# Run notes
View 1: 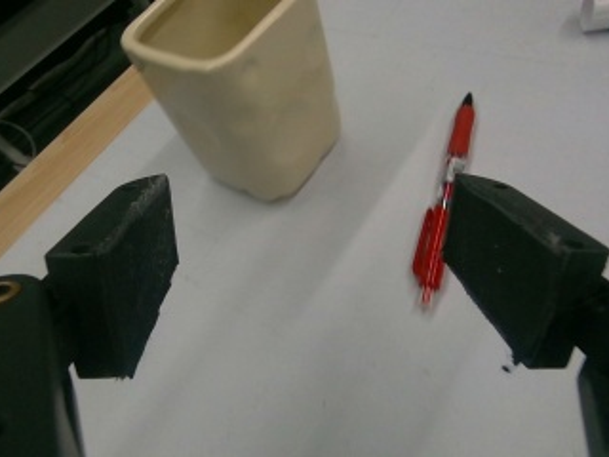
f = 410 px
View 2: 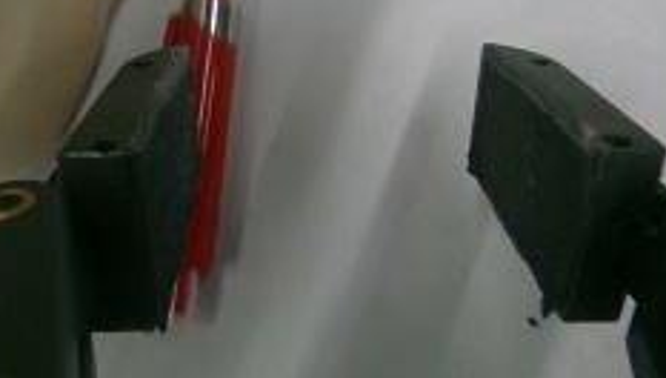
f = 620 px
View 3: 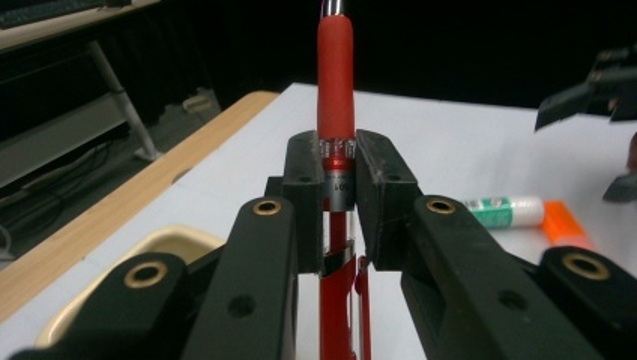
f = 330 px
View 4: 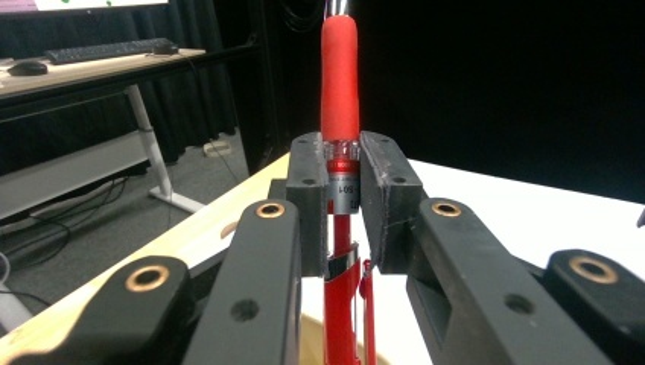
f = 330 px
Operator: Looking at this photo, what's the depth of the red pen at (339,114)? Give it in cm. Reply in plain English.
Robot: It's about 9.4 cm away.
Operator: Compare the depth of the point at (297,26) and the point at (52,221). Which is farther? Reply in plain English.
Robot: The farther one is the point at (52,221).
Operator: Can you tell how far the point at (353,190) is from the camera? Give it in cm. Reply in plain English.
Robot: 10.0 cm.
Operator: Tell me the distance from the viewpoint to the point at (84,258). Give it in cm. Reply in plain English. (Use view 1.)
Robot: 7.1 cm, roughly.
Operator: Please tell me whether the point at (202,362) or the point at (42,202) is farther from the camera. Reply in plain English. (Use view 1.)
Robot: I think the point at (42,202).
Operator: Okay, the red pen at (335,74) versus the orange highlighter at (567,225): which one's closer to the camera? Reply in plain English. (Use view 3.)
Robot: That would be the red pen.
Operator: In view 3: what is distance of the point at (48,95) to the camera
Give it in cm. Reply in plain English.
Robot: It's 131.0 cm away.
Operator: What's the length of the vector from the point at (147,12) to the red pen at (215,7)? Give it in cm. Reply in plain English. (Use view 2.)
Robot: Roughly 2.6 cm in a straight line.
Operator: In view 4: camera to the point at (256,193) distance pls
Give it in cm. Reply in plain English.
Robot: It's about 48.9 cm away.
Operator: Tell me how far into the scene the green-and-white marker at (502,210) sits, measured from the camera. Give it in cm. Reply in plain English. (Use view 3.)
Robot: Roughly 27.1 cm.
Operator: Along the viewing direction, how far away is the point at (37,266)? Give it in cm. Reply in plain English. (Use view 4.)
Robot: Around 131.6 cm.
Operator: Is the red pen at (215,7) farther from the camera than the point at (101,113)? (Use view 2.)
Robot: Yes.
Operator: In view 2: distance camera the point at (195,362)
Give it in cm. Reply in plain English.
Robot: Its depth is about 12.2 cm.
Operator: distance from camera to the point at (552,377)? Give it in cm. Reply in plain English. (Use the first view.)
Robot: Around 18.3 cm.
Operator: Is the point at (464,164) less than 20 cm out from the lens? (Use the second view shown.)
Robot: Yes.
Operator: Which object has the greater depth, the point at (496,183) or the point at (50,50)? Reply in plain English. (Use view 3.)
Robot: That's the point at (50,50).
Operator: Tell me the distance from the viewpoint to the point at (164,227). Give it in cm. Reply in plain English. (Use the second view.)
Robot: Around 8.1 cm.
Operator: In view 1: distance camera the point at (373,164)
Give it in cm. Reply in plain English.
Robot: Somewhere near 26.6 cm.
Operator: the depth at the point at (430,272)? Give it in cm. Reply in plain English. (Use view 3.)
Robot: Somewhere near 6.7 cm.
